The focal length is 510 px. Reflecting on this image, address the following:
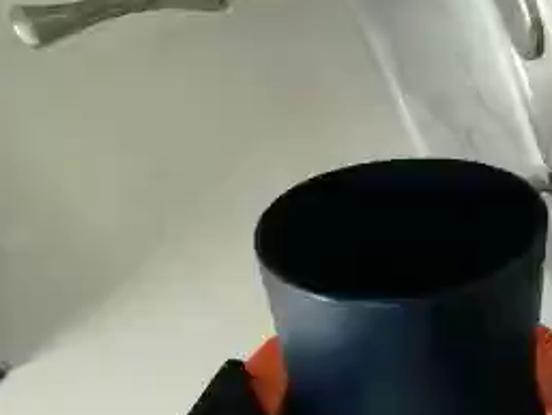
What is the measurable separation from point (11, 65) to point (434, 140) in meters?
0.336

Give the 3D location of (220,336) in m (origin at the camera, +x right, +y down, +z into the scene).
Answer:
(-0.050, 0.125, 0.516)

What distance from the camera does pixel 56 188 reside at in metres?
0.492

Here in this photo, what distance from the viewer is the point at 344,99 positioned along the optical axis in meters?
0.446

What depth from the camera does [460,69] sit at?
0.404m

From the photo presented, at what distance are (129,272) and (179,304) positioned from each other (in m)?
0.051

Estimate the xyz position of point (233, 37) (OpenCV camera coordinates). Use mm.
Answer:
(-30, -135, 445)

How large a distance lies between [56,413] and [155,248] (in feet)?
0.651

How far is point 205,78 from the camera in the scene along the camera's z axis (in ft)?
1.495

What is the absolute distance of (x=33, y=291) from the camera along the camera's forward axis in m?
0.518

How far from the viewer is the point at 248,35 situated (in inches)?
17.44

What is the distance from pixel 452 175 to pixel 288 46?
325mm

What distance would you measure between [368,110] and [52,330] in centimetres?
34.8

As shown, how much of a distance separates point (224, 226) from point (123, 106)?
4.92 inches

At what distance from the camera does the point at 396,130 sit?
44.4 cm

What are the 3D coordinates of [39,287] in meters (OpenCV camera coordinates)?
(-0.200, 0.073, 0.516)

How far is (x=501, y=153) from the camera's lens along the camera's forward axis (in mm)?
411

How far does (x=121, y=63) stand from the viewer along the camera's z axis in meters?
0.459
